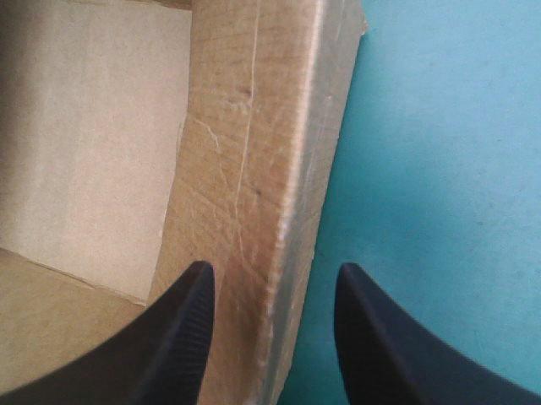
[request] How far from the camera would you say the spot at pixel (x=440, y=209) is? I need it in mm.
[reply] 198
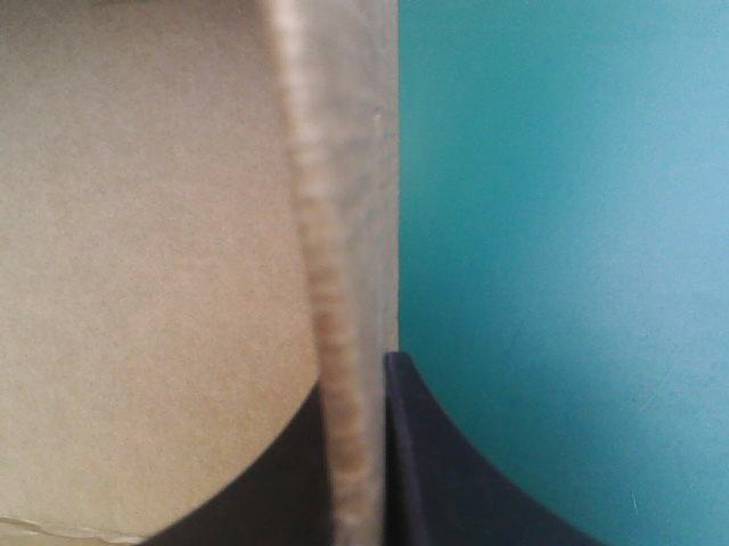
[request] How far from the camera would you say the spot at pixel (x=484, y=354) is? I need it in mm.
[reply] 383
